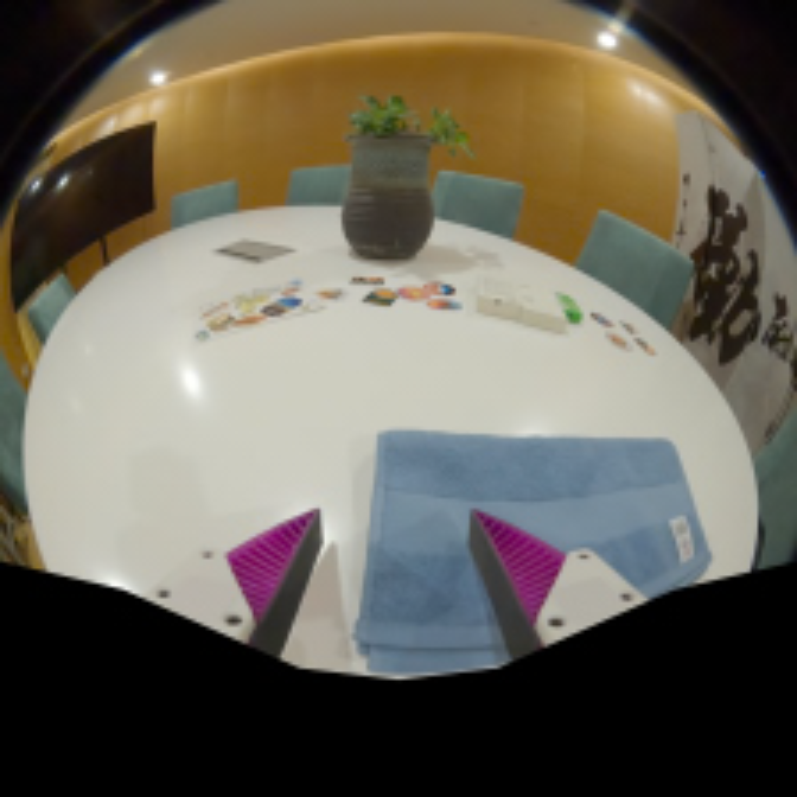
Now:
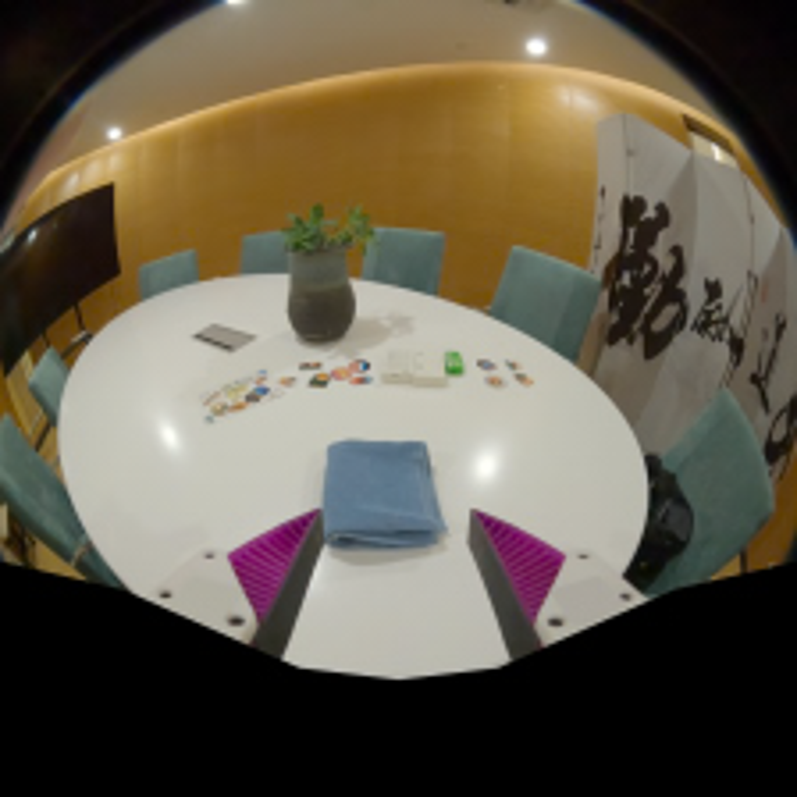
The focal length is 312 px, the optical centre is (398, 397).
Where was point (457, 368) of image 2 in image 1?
[574, 313]
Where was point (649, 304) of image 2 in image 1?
[730, 303]
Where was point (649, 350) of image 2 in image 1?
[724, 353]
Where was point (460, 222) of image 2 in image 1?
[530, 188]
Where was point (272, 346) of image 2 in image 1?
[314, 259]
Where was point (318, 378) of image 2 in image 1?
[378, 295]
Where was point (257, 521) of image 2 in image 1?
[237, 520]
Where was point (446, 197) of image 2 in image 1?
[517, 161]
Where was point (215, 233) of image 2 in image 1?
[262, 174]
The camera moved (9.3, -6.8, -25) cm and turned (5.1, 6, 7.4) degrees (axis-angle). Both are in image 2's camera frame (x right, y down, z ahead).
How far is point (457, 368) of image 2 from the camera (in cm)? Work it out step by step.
Same point in image 1: (574, 313)
Lens distortion: too large to triangulate
Depth by eye ~ 77.1 cm
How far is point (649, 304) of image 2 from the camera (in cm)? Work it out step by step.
Same point in image 1: (730, 303)
Lens distortion: too large to triangulate
Depth by eye ~ 104.2 cm
